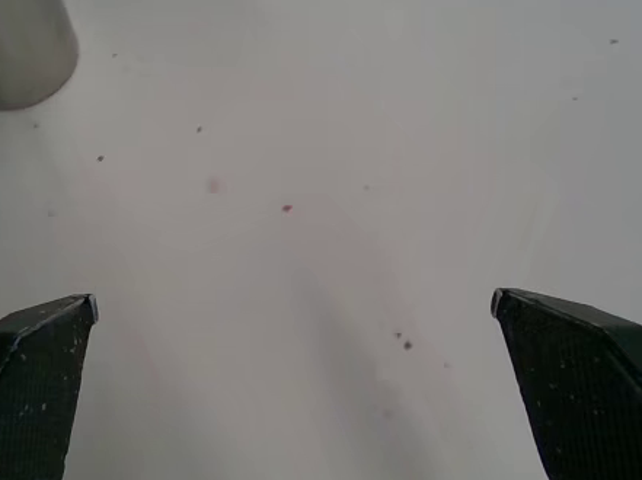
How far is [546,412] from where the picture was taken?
0.09 m

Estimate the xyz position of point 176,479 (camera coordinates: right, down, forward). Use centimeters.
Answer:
(-3.8, 6.2, 14.5)

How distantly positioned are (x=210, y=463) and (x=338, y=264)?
0.227 feet

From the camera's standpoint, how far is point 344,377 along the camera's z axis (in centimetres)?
16.3

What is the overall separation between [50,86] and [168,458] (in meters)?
0.14

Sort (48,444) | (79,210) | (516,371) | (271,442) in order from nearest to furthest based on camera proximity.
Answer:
(48,444)
(516,371)
(271,442)
(79,210)

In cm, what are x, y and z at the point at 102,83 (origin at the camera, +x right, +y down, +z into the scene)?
(-8.0, -5.7, 20.6)

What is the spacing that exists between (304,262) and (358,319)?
2.4 centimetres

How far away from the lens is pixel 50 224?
179 mm

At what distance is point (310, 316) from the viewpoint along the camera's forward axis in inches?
6.73

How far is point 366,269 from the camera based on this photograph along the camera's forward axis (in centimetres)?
17.8

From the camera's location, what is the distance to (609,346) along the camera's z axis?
0.246ft

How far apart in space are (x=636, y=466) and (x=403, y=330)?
10.2 centimetres

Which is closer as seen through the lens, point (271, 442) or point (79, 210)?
point (271, 442)

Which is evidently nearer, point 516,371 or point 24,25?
point 516,371

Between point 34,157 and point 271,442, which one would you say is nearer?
point 271,442

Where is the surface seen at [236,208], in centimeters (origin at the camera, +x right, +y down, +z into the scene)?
(-2.8, -1.0, 18.5)

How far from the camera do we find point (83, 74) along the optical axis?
207 mm

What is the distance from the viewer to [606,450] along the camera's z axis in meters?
0.07

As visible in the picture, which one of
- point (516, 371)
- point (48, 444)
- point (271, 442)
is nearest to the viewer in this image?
point (48, 444)

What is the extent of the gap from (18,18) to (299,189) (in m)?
0.10

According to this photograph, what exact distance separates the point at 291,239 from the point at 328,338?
34 millimetres

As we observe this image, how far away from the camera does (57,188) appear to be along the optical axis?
0.610 feet
